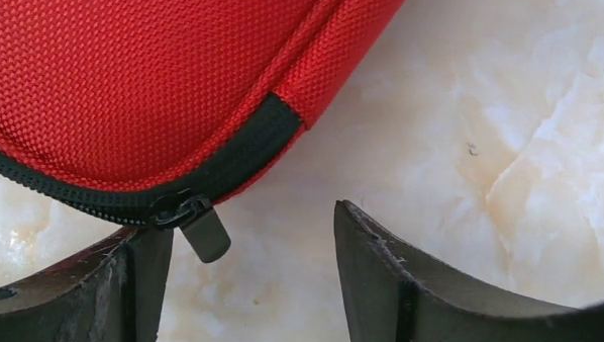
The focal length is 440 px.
In camera coordinates, pixel [200, 237] has a depth of 11.8 centimeters.
Of pixel [570, 263] and pixel [81, 194], the camera is closer to pixel [81, 194].
Along the camera's viewing axis, pixel [326, 66] is 11.0 centimeters out.
Pixel [386, 76] sits 20.2 centimeters from the camera.
Between pixel [318, 247] and pixel [86, 21], the one that comes first in depth is pixel [86, 21].
